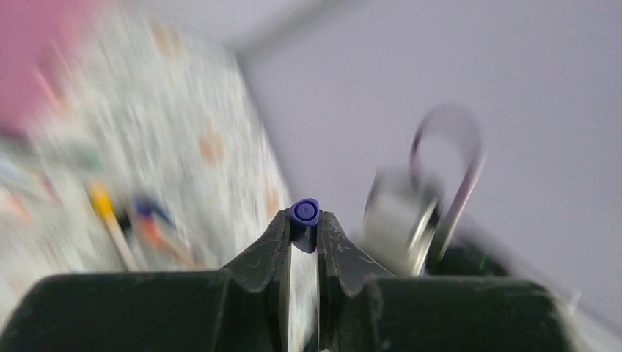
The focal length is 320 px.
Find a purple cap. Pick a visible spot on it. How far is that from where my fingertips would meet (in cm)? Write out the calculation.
Where the fingertips would meet: at (307, 219), depth: about 14.9 cm
Purple cap: at (305, 209), depth: about 13.0 cm
Ahead = object depth - fingertip depth = 13.0 - 14.9 = -1.9 cm
Right of the fingertips: about -0.1 cm
Down from the fingertips: about -0.6 cm
Distance = sqrt(ahead^2 + right^2 + down^2) = sqrt((-1.9)^2 + (-0.1)^2 + (-0.6)^2) = 2.0 cm
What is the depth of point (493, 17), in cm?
62.6
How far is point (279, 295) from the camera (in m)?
0.072
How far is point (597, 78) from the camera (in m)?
0.568
